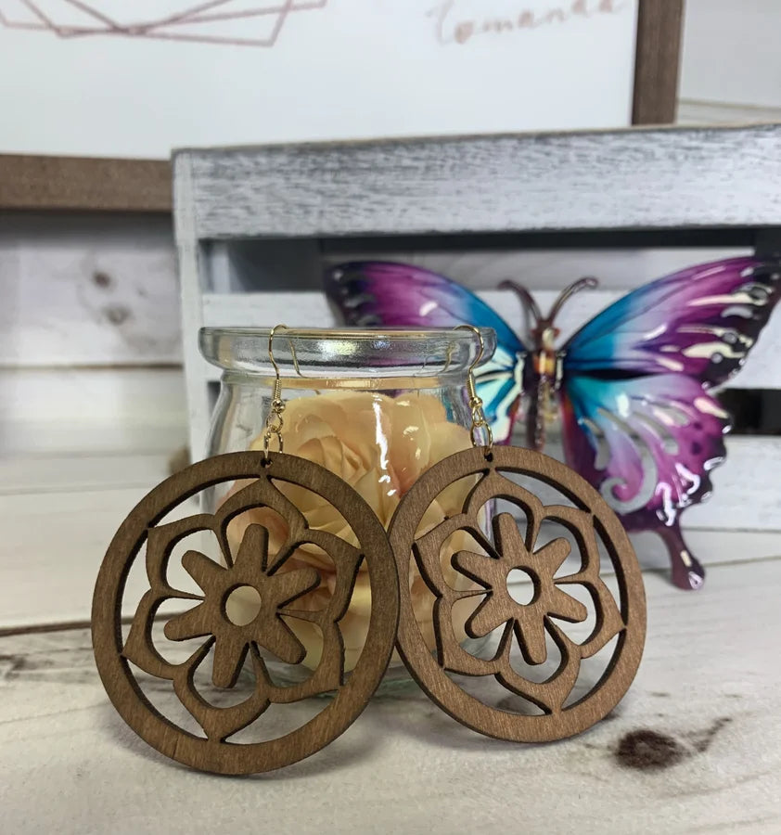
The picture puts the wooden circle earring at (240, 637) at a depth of 0.217 metres.
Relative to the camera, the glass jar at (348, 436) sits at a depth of 0.232 metres.
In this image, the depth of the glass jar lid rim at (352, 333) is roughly 0.226 metres.
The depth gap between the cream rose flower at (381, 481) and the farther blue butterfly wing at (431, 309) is 0.101 metres.
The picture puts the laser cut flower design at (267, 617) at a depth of 0.216 metres.
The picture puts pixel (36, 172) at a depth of 0.407 metres.
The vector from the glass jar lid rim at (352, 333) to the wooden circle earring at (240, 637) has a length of 0.066 metres.
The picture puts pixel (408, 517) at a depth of 0.220 metres.
